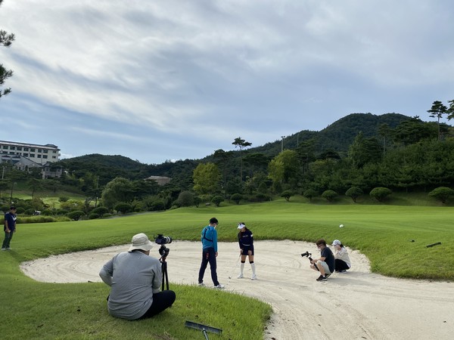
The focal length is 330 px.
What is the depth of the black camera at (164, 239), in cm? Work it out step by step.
Edge pixels: (154, 239), (172, 239)
True size ≈ 41.0 cm
Apparent size = 172 - 154 = 18 px
Depth = focal length · true size / apparent size = 330 · 41.0 / 18 = 751.7 cm
